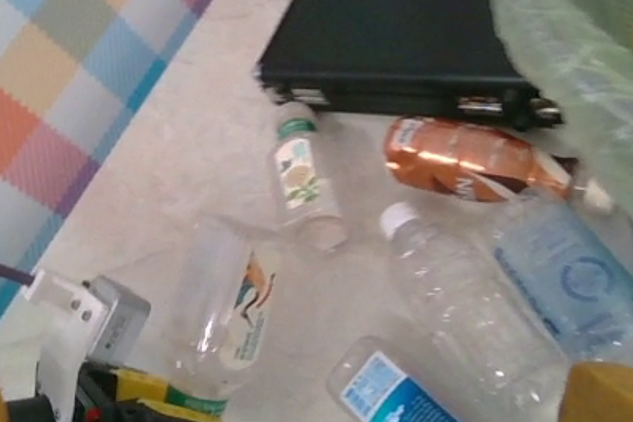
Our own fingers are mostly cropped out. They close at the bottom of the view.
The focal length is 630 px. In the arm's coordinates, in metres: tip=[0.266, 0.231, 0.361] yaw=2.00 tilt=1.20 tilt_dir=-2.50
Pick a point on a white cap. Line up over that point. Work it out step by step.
White cap: pixel (399, 212)
Going straight down, the gripper lands: below the picture
Offset right in the picture ≈ -0.059 m
Offset up in the picture ≈ 0.238 m
Picture right, in the arm's axes = (cos(yaw), sin(yaw)) = (cos(2.00), sin(2.00)) = (-0.416, 0.909)
Picture up, in the arm's axes = (-sin(yaw), cos(yaw)) = (-0.909, -0.416)
Move = offset right × picture right + offset up × picture up = -0.059 × (-0.416, 0.909) + 0.238 × (-0.909, -0.416) = (-0.192, -0.153) m
New position = tip + move = (0.266, 0.231) + (-0.192, -0.153) = (0.074, 0.078) m
Distance to move = √((-0.192)² + (-0.153)²) = 0.246 m
Already lined up (within 0.02 m)? 0.246 ≥ 0.02, so no
